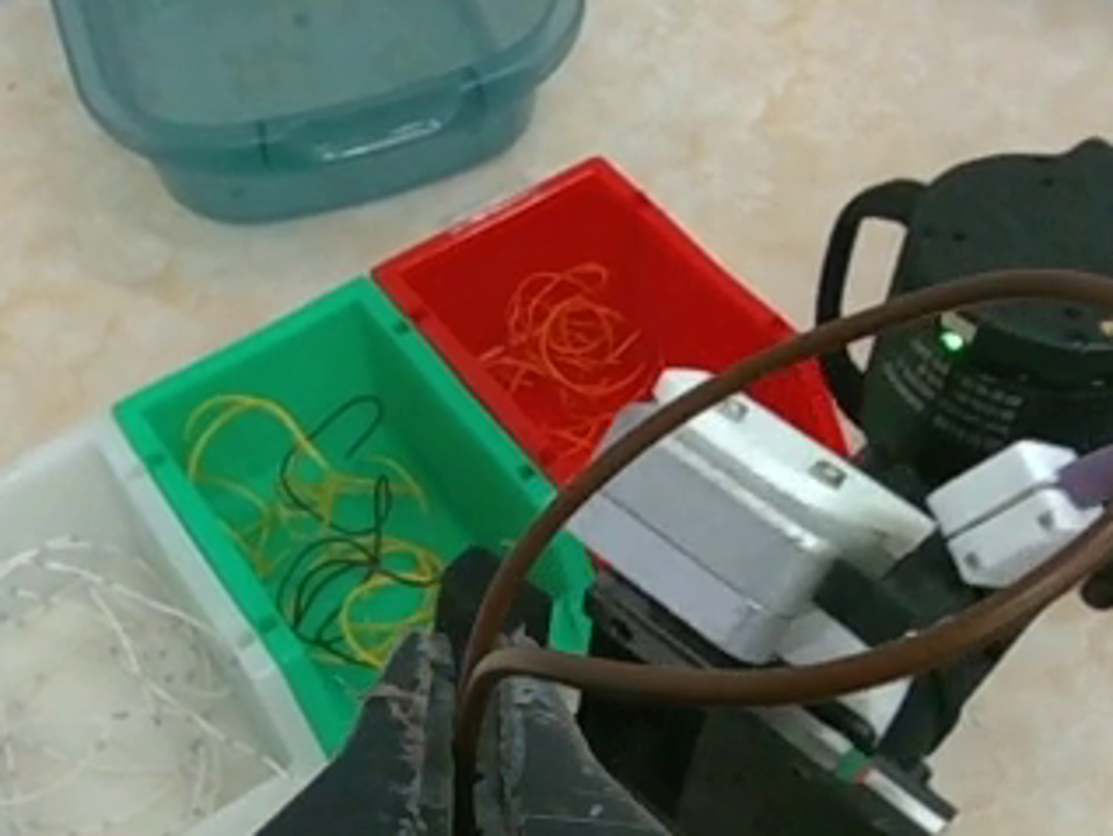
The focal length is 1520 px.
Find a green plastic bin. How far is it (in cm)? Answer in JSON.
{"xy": [337, 362], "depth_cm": 62.9}
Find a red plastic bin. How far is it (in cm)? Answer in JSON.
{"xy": [561, 292], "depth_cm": 67.1}
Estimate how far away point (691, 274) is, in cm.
63.3
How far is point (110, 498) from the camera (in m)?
0.603
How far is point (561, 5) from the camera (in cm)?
71.9
